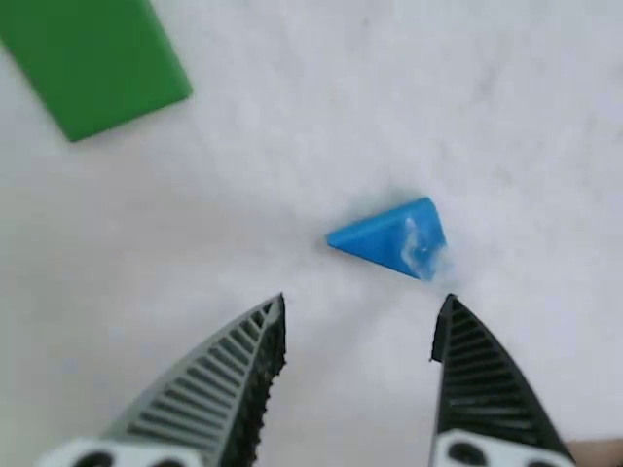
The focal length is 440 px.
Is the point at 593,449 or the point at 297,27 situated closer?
the point at 297,27

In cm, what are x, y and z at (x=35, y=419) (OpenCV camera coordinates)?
(-11.0, 7.4, 17.5)

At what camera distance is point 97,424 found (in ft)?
0.580

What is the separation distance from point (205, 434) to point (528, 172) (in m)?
0.115

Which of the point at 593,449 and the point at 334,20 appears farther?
the point at 593,449

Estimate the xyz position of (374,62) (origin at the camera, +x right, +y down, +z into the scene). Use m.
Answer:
(0.017, -0.046, 0.118)

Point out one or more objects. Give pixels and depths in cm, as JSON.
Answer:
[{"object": "small blue triangle", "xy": [393, 237], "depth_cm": 13.5}]

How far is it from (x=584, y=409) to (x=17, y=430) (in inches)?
9.10

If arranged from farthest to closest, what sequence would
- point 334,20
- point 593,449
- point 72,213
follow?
point 593,449
point 72,213
point 334,20

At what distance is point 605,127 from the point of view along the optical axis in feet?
0.426

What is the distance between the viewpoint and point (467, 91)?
0.123 m

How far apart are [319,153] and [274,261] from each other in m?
0.039

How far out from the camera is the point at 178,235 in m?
0.140

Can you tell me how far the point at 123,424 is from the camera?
0.261 ft

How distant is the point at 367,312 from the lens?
0.155m

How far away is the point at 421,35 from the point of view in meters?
0.116

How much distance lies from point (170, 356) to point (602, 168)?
0.157 m

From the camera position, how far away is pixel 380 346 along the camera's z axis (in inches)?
6.38
